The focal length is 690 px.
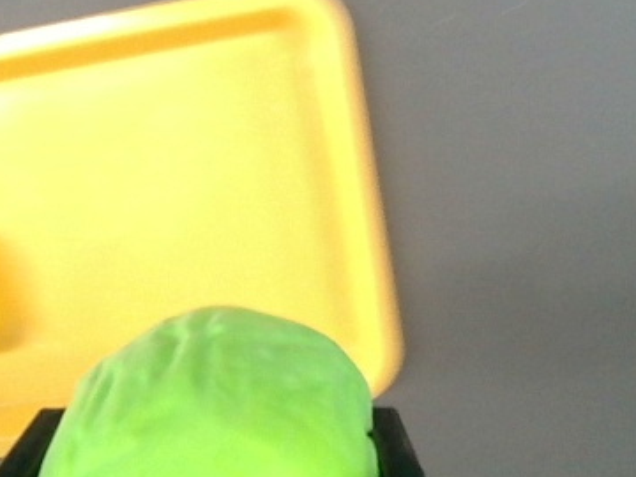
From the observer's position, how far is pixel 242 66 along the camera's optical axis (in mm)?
417

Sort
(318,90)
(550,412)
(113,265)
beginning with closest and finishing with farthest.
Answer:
(318,90), (113,265), (550,412)

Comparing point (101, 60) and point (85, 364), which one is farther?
point (85, 364)

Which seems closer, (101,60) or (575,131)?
(101,60)

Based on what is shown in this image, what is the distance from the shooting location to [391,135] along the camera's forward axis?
17.04 inches

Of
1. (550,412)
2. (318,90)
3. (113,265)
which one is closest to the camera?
(318,90)

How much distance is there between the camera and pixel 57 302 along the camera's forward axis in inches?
17.26

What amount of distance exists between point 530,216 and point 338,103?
0.483 ft

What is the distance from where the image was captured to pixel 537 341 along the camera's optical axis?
1.531 ft

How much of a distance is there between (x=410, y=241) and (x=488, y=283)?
58mm

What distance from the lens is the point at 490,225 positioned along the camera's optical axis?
44.9cm

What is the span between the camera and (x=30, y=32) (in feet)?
1.260

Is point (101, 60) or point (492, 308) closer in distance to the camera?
point (101, 60)

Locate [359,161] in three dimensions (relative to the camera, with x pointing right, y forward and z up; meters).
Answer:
(0.024, 0.408, 0.046)

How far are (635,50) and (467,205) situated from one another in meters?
0.138

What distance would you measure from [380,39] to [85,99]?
0.616 ft

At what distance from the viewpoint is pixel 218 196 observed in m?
0.432

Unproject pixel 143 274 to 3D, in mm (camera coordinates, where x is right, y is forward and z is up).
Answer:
(-114, 438, -23)

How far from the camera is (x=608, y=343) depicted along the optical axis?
0.470 meters

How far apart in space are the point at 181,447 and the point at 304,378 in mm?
30

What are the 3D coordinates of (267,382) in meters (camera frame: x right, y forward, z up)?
(-0.010, 0.129, -0.027)

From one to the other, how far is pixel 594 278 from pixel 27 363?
0.376 metres

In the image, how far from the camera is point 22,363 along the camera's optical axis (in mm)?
444
